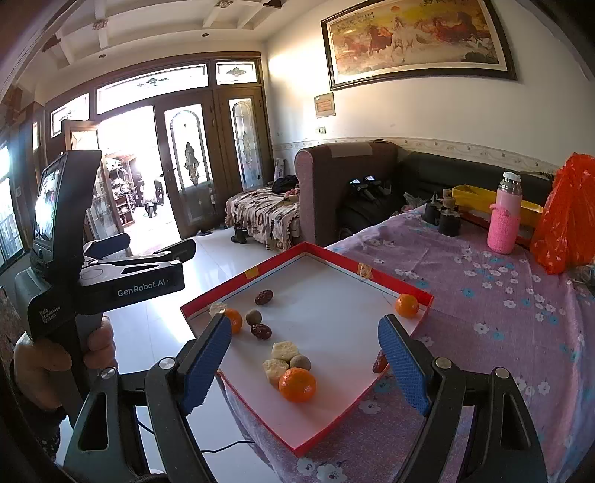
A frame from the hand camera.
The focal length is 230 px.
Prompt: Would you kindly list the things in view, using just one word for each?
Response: Gripper, hand, tray, oranges, tablecloth, bottle, bag, sofa, painting, door

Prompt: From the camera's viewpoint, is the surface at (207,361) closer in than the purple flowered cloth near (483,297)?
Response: Yep

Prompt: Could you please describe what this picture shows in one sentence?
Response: A hand-held gripper is held over a shallow white box with a red rim containing small oranges and other small food items, set on a flowered cloth in a living room with a sofa and an open door.

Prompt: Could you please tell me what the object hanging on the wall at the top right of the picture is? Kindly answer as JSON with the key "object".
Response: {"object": "framed painting of horses"}

